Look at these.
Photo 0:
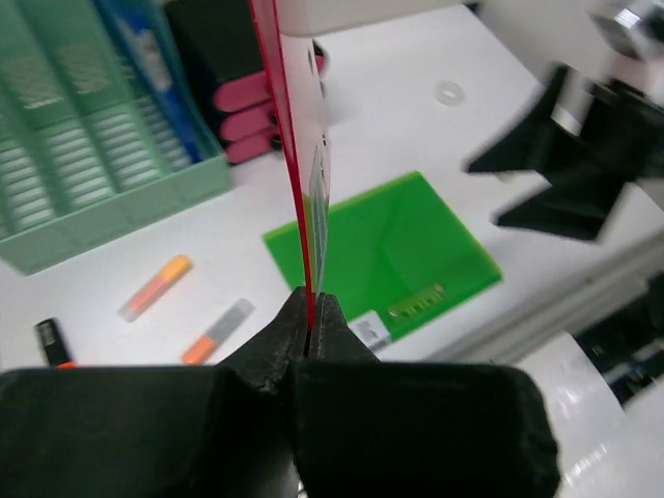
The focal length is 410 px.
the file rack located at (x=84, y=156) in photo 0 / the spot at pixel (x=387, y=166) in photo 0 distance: 522 millimeters.
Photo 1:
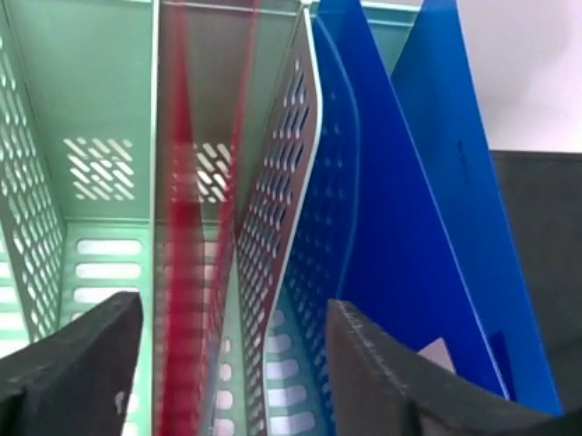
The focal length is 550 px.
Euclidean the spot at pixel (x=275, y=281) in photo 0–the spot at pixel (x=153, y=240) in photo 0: 201 millimeters.
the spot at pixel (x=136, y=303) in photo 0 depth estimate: 570 millimeters.
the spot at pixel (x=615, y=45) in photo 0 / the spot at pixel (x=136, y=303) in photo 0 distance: 601 millimeters.
